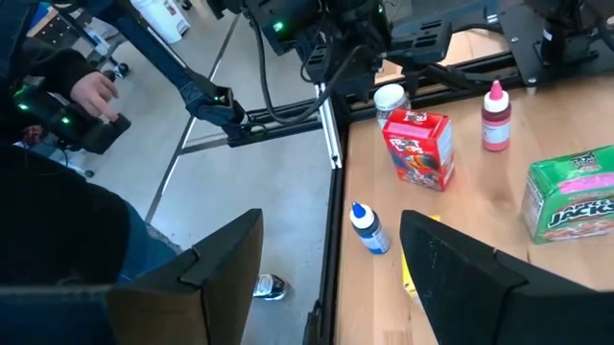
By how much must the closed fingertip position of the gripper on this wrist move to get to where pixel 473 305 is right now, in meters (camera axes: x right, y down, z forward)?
(0.026, 0.011, -0.041)

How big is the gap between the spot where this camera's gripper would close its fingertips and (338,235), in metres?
0.392

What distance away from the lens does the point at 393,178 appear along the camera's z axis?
50.5cm

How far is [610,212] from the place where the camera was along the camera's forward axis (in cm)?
30.4

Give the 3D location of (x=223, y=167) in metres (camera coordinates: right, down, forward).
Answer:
(-0.555, -0.022, 2.102)

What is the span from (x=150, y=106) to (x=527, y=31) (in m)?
3.310

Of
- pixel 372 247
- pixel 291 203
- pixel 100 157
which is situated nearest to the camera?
pixel 372 247

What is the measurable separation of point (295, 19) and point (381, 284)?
13.57 inches

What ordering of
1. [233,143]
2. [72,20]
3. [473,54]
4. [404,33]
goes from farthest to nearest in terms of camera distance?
[72,20]
[233,143]
[473,54]
[404,33]

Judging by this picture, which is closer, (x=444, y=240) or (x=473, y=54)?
(x=444, y=240)

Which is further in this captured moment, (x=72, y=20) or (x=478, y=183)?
(x=72, y=20)

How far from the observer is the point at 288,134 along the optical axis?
67.1cm

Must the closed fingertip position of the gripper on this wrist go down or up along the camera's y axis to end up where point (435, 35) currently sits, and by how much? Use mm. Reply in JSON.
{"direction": "up", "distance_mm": 170}

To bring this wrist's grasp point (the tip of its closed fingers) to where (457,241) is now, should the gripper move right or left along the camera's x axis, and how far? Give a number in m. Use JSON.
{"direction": "right", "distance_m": 0.028}

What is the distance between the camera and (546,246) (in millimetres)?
363

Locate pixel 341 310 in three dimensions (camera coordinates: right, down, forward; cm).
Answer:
(4.8, 19.0, 42.3)

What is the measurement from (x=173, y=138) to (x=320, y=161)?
1480 mm

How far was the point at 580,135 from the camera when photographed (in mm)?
418

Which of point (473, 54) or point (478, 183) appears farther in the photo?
point (473, 54)

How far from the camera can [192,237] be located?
72.75 inches

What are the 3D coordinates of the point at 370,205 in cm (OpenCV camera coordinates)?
(10.4, 5.6, 49.6)

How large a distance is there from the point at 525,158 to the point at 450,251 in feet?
1.475

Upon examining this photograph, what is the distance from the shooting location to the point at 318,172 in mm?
1711

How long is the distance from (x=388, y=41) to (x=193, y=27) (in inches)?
166.43

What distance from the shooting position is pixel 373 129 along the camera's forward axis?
58.4 cm

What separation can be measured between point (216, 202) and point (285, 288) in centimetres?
77.7

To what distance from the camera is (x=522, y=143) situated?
1.463 feet
